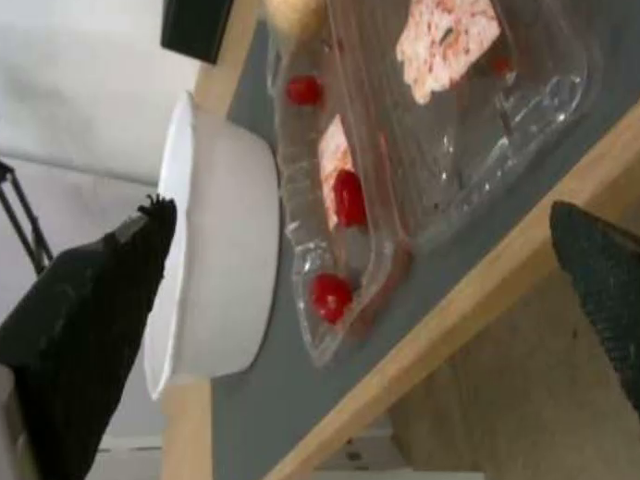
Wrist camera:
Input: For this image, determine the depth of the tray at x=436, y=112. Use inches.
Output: About 9.3 in.
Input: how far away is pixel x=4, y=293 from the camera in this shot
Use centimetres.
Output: It's 104.7 cm away.
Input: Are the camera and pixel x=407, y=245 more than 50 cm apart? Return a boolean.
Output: False
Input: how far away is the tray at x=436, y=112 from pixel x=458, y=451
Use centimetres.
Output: approx 109.9 cm
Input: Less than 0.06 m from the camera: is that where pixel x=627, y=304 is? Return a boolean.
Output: False
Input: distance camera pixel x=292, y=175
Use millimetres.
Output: Somewhere near 340 mm.
